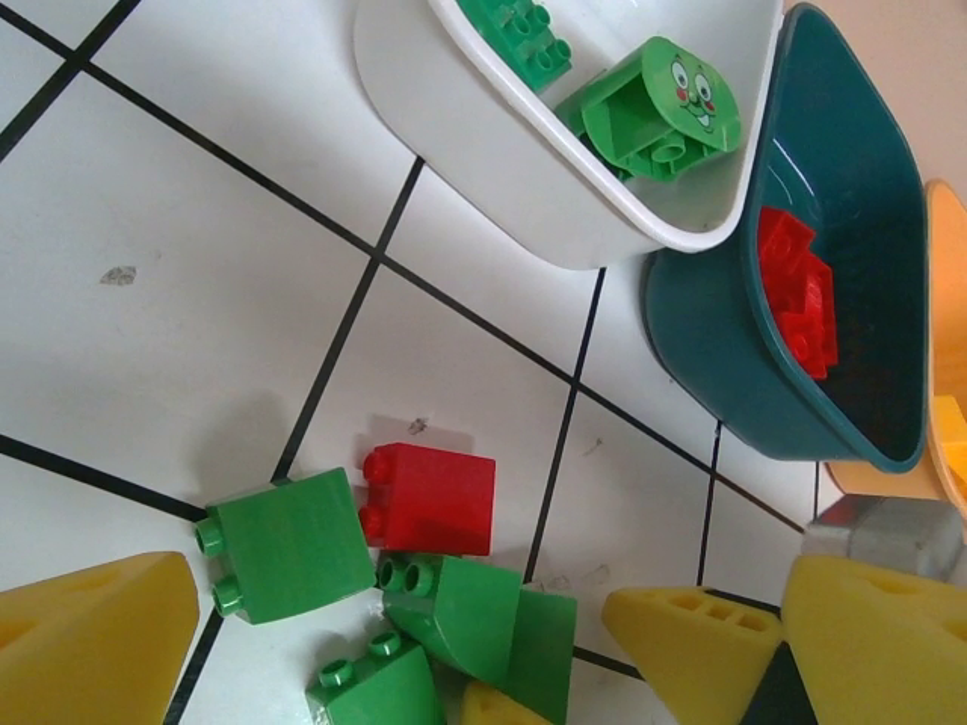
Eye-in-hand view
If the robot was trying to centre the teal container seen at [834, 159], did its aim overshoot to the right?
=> No.
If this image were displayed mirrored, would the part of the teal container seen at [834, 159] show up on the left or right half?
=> Left.
